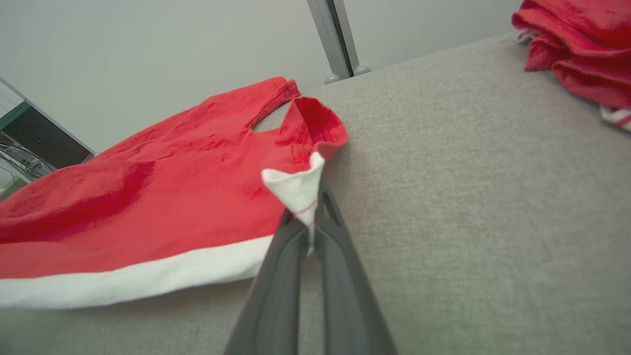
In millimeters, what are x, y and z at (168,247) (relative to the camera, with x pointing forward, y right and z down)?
(144, -88, 45)

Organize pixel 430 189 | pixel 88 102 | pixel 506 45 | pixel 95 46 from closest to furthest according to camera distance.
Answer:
pixel 430 189 → pixel 506 45 → pixel 95 46 → pixel 88 102

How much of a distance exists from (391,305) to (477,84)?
171 millimetres

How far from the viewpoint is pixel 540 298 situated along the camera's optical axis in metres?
0.084

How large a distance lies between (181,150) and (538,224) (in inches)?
10.40

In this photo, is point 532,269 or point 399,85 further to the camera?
point 399,85

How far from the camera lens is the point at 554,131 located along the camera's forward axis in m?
0.126

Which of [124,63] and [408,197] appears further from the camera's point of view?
[124,63]

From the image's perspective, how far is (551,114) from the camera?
0.441 ft

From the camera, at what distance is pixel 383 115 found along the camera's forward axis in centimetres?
19.0

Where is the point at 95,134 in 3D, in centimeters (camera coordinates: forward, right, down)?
(81.7, -76.5, -13.7)

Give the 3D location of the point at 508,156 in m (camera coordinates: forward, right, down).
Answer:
(0.126, 0.104, -0.009)

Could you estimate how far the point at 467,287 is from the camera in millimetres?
95

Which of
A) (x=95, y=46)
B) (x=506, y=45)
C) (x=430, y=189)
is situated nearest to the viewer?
(x=430, y=189)

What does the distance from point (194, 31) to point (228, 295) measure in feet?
1.898

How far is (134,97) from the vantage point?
674mm

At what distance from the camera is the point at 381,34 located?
1.544 ft

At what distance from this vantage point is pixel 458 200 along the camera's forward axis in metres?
0.120

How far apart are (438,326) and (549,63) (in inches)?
7.37

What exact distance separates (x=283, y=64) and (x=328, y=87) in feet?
1.067

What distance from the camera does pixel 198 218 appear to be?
16.0cm

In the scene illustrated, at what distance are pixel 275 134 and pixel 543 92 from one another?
7.68 inches

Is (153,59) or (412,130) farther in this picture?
(153,59)
